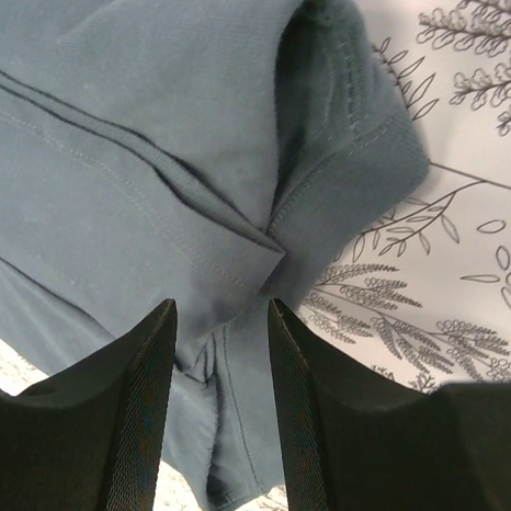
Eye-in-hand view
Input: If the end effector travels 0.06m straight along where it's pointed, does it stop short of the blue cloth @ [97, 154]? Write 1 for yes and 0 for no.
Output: 0
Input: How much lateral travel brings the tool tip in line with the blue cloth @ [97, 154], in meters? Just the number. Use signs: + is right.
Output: -0.043
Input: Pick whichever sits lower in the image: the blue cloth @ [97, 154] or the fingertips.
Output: the fingertips
